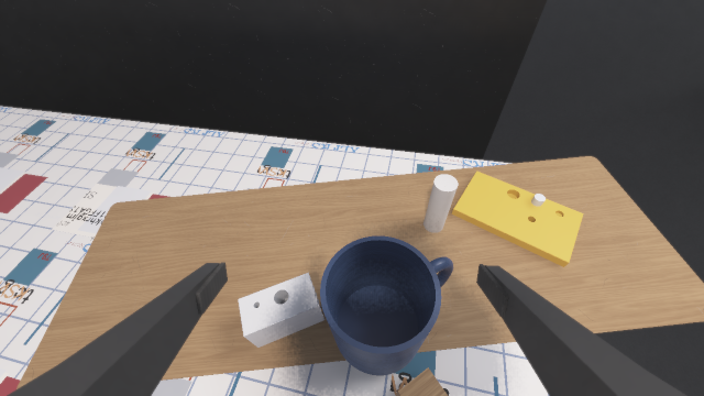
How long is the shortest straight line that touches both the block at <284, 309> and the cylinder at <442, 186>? 144 mm
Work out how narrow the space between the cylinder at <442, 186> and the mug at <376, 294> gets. 67 mm
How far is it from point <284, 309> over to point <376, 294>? 94 mm
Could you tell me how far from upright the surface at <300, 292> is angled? 90°
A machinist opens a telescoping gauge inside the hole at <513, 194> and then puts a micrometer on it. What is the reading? 15 mm
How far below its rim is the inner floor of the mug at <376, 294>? 90 mm
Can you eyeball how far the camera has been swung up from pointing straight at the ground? 38°
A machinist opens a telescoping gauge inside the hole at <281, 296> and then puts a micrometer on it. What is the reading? 13 mm
